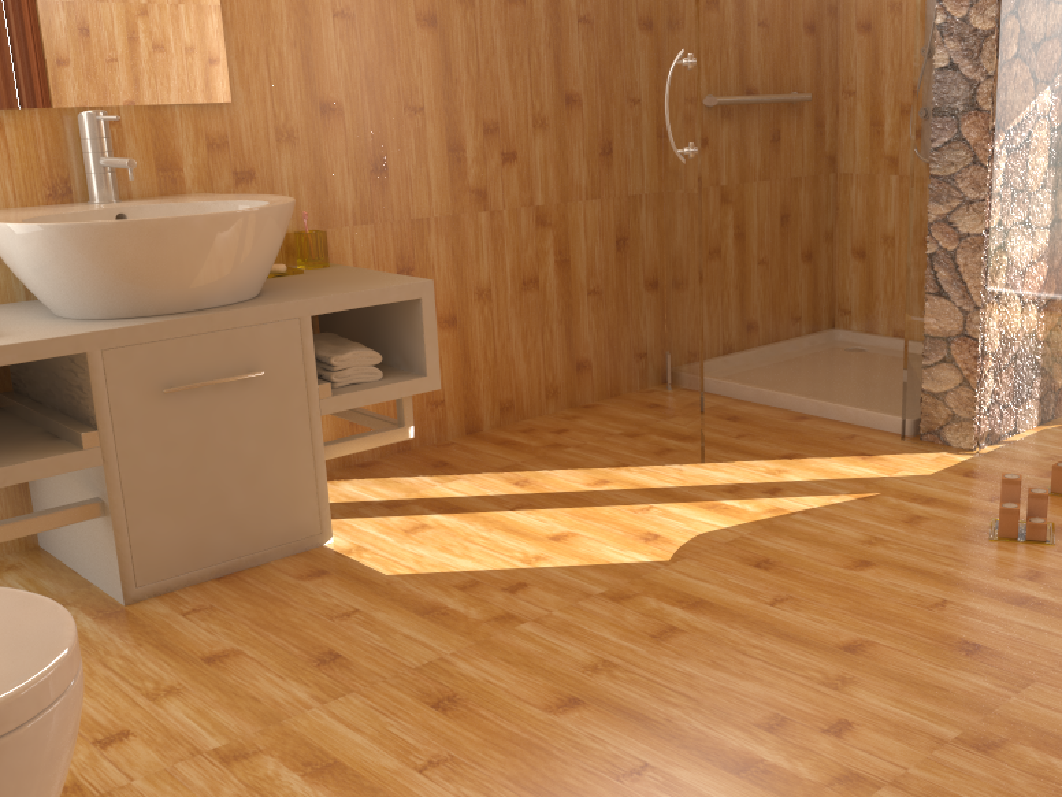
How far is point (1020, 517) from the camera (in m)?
2.686
